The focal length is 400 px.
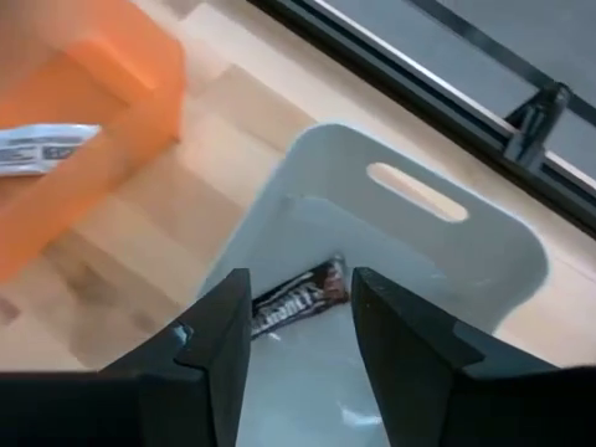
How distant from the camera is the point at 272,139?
0.933ft

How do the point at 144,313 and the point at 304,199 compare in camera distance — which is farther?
the point at 304,199

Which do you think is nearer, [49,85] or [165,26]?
[49,85]

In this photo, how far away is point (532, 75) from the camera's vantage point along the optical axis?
1452mm

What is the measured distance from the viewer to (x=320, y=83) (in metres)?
0.30

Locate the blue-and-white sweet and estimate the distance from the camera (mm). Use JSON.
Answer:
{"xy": [31, 148], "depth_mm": 238}

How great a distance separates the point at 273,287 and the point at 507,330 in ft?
0.51

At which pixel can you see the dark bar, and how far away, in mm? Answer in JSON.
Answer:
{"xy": [298, 298], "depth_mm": 238}

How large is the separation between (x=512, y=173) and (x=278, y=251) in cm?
17.7

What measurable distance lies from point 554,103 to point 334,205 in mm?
162

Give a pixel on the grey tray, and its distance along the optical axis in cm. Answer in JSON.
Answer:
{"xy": [474, 268], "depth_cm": 23.1}

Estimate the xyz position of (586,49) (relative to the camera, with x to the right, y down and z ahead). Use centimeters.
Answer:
(105.2, -63.7, 152.1)

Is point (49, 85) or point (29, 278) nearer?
point (29, 278)

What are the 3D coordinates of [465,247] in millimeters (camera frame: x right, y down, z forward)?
(92, 13, 230)

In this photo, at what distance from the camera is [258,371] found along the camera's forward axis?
234 mm

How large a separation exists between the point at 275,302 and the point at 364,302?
13.9 centimetres

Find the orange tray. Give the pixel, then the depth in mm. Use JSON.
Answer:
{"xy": [127, 75], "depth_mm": 282}

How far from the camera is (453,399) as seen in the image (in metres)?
0.06

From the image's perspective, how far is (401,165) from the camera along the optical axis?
207 mm

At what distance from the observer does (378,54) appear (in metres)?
0.30

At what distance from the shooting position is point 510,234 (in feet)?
0.68
